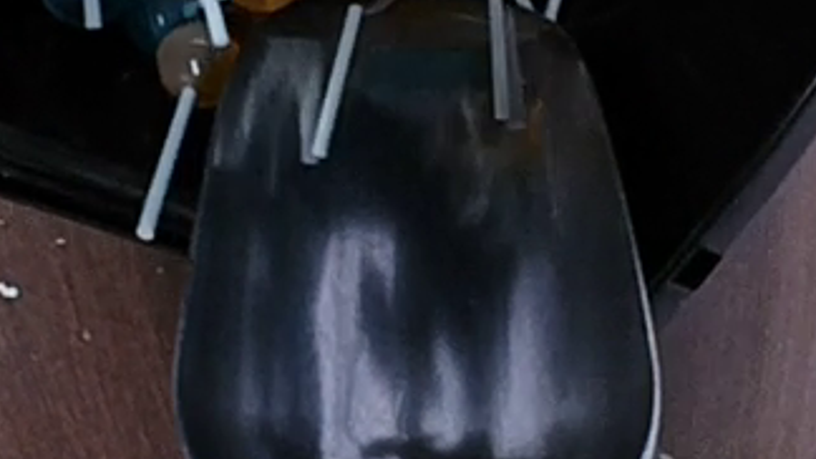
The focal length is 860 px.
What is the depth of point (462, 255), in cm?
11.1
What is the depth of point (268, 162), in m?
0.12
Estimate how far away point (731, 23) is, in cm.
12.4
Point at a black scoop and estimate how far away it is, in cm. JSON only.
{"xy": [409, 326], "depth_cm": 10.6}
